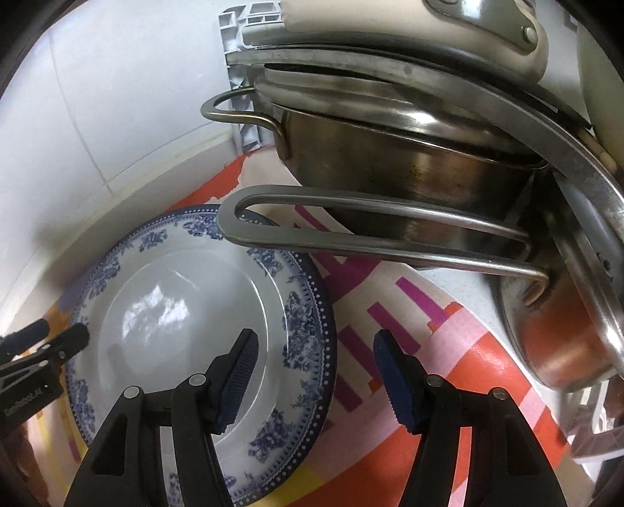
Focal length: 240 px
Please tell me the depth of the point at x=444, y=442 as seen from the camera.

About 4.6 centimeters.

In terms of depth, which comes first from the camera: the point at x=419, y=106 or the point at x=152, y=139?

The nearer one is the point at x=419, y=106.

Tell me how far it is between the point at x=444, y=442 and the point at x=263, y=81.

Somewhere around 17.0 centimeters.

If you measured from the camera, how much farther would the point at x=140, y=117 be than the point at x=263, y=81?

The point at x=140, y=117 is farther by 2.5 centimeters.

How far does the camera sit from the point at x=354, y=433?

About 9.8 centimeters.

Using depth, how far is the point at x=419, y=106 from the point at x=140, y=117?

roughly 19.5 centimeters

Based on this photo, what's the distance between the point at x=152, y=139 and the point at x=354, y=433?

I get 24.9 centimeters.

